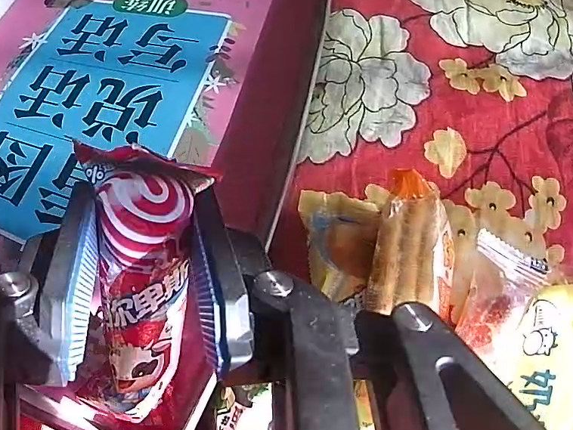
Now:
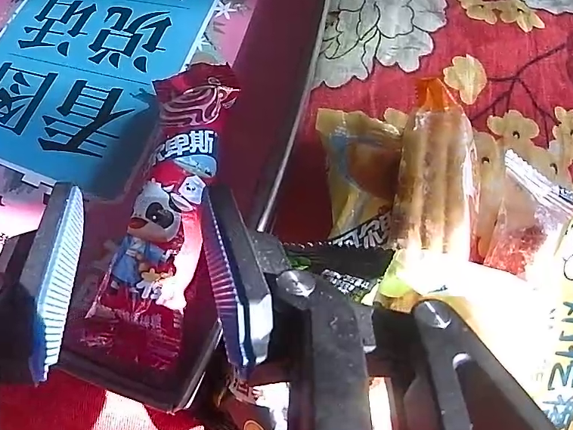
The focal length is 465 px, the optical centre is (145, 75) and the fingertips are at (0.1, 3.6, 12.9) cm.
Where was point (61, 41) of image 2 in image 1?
[56, 112]
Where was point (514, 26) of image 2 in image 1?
[496, 96]
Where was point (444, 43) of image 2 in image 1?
[426, 116]
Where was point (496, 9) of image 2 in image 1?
[479, 77]
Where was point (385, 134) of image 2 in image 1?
[364, 212]
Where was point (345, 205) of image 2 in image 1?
[323, 283]
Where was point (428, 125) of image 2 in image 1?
[403, 211]
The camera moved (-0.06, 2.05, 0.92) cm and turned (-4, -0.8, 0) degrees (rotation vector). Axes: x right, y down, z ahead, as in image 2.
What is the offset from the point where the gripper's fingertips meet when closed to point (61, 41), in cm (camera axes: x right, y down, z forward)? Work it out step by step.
In image 1: (56, 112)
Lens distortion: small
Corrected for the turn = (56, 112) rotated by (4, 0.8, 0) degrees = (63, 79)
Shift in y = 79 - 41 = 38 px
Pixels from centre = 79 - 75 = 4 px
Depth = (focal length * move down - pixels from centre * move ahead) / shift = (465 * 2.05 - 4 * 0.92) / 38 = (953.25 - 3.68) / 38 = 949.57 / 38 = 25.0 cm
Right of the camera = (x - centre x) * depth / focal length = (61 - 145) * 25.0 / 465 = -4.5 cm
Down from the camera = (y - centre y) * depth / focal length = (41 - 75) * 25.0 / 465 = -1.8 cm
Offset = (right, down, depth) - fingertips = (-4.5, -1.8, 25.0) - (0.1, 3.6, 12.9) = (-4.6, -5.4, 12.1) cm
Between the fingers? no
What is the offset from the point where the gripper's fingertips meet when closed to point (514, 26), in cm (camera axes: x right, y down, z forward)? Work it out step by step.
In image 1: (496, 96)
Lens distortion: too large to triangulate
Estimated depth: about 16.8 cm
Right of the camera: about 17.5 cm
Down from the camera: about -2.3 cm
Offset = (right, down, depth) - fingertips = (17.5, -2.3, 16.8) - (0.1, 3.6, 12.9) = (17.4, -5.9, 3.9) cm
Between the fingers? no
